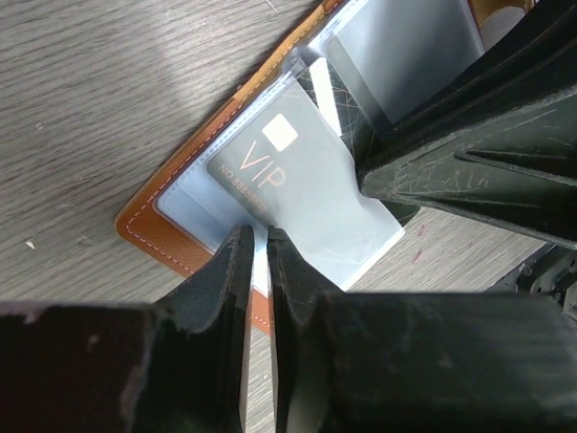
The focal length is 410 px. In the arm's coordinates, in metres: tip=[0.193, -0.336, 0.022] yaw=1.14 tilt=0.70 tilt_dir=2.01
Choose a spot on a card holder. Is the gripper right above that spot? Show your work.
Card holder: pixel (142, 223)
Spot straight below the gripper: (245, 223)
Gap right in the image ≈ -0.039 m
Gap up in the image ≈ 0.010 m
Image right, in the arm's axes = (cos(yaw), sin(yaw)) = (cos(1.14), sin(1.14)) = (0.418, 0.909)
Image up, in the arm's axes = (-sin(yaw), cos(yaw)) = (-0.909, 0.418)
Move = gap right × image right + gap up × image up = -0.039 × (0.418, 0.909) + 0.010 × (-0.909, 0.418) = (-0.025, -0.031) m
New position = tip + move = (0.193, -0.336) + (-0.025, -0.031) = (0.168, -0.367) m
Length of the move = √((-0.025)² + (-0.031)²) = 0.040 m
Lined up (within 0.02 m)? 0.040 ≥ 0.02, so no
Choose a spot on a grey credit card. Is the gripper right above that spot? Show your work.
Grey credit card: pixel (285, 166)
Spot straight below the gripper: (245, 223)
Gap right in the image ≈ 0.011 m
Gap up in the image ≈ 0.023 m
Image right, in the arm's axes = (cos(yaw), sin(yaw)) = (cos(1.14), sin(1.14)) = (0.418, 0.909)
Image up, in the arm's axes = (-sin(yaw), cos(yaw)) = (-0.909, 0.418)
Move = gap right × image right + gap up × image up = 0.011 × (0.418, 0.909) + 0.023 × (-0.909, 0.418) = (-0.016, 0.020) m
New position = tip + move = (0.193, -0.336) + (-0.016, 0.020) = (0.177, -0.316) m
Length of the move = √((-0.016)² + 0.020²) = 0.026 m
Lined up (within 0.02 m)? 0.026 ≥ 0.02, so no
